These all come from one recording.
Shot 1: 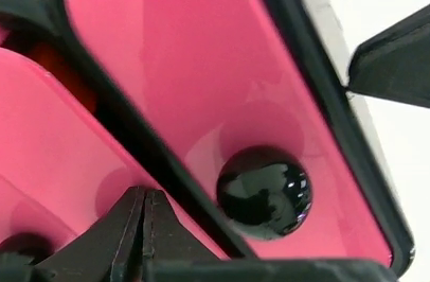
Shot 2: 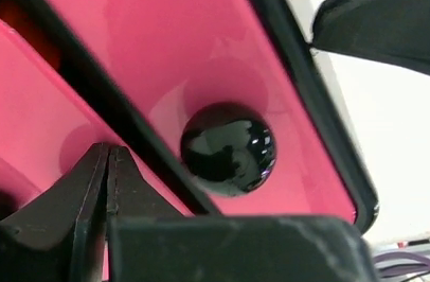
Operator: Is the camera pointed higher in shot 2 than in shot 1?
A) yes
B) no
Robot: B)
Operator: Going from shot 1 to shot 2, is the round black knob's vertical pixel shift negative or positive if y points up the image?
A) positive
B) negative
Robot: A)
